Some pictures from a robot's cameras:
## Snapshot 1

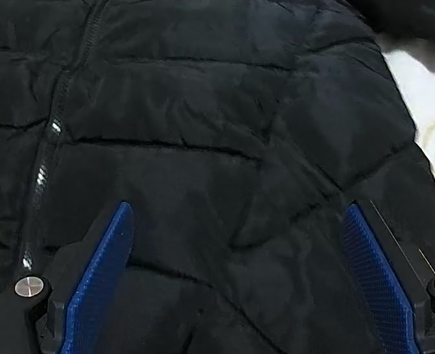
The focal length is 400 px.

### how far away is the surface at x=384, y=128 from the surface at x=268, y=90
My estimate is 0.086 m.

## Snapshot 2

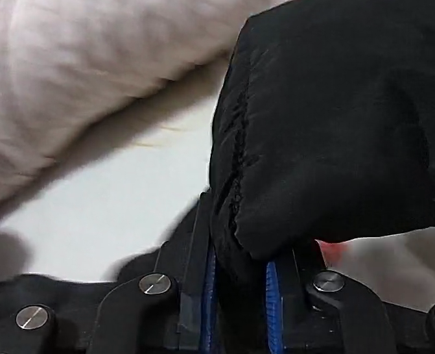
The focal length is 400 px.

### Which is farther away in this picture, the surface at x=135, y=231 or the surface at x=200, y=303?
Probably the surface at x=135, y=231.

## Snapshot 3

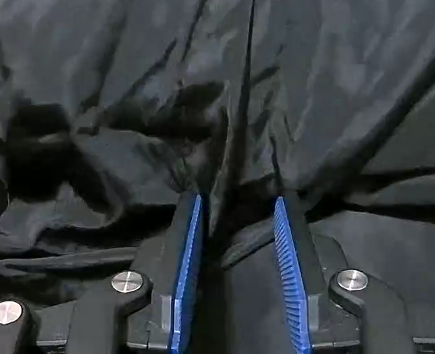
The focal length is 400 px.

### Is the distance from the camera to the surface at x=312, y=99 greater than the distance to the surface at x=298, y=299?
yes

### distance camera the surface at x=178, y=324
Approximately 0.072 m.

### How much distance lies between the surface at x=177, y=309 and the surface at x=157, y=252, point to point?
About 0.019 m.

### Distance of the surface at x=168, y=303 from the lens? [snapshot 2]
It's 0.078 m away.

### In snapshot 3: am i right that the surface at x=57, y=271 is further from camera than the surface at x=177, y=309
yes

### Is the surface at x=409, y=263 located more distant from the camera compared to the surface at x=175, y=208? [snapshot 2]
no

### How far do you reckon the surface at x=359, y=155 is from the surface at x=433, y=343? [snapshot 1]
Looks like 0.193 m.

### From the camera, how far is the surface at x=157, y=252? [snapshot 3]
About 0.092 m from the camera.

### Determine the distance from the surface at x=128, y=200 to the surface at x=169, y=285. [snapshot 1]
Around 0.056 m.

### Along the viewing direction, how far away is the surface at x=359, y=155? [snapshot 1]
Looks like 0.246 m.

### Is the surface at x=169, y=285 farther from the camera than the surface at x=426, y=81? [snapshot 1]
no

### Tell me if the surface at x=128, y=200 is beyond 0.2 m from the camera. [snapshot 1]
yes

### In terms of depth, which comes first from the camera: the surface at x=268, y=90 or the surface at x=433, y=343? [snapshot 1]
The surface at x=433, y=343.

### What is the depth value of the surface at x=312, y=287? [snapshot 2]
About 0.080 m.

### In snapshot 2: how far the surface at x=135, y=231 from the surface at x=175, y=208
Close to 0.050 m.

